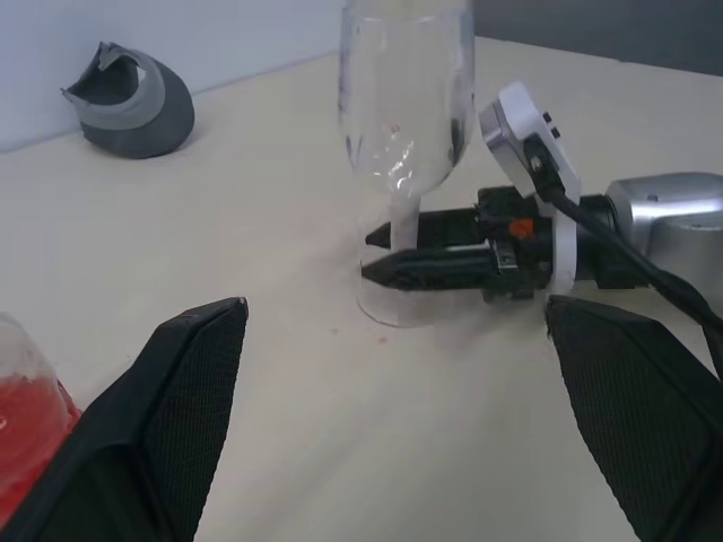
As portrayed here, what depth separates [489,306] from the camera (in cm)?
30.1

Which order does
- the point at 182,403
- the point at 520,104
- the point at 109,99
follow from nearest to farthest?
the point at 182,403
the point at 520,104
the point at 109,99

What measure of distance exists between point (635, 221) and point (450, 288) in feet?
0.342

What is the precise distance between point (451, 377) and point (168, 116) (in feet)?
1.288

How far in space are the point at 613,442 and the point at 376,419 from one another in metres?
0.178

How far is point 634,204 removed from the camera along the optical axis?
23.5 centimetres

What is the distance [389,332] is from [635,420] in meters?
0.221

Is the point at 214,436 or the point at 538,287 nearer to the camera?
the point at 214,436

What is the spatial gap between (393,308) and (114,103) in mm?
386

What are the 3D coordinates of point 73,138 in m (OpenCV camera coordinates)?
(-0.347, -0.166, 0.537)

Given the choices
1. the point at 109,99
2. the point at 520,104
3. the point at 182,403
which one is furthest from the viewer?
the point at 109,99

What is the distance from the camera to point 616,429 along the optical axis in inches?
2.95

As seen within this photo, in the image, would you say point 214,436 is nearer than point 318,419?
Yes

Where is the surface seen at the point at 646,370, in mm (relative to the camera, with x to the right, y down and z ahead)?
(45, 15, 69)

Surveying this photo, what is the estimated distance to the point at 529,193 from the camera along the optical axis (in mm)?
226

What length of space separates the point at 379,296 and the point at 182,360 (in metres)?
0.247

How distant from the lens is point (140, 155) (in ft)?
1.579

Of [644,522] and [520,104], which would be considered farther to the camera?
[520,104]

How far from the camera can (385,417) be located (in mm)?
244

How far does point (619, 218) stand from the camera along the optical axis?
9.63 inches

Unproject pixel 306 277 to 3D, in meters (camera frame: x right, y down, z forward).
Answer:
(-0.039, 0.002, 0.332)

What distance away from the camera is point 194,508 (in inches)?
2.79

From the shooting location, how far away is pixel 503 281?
9.84 inches
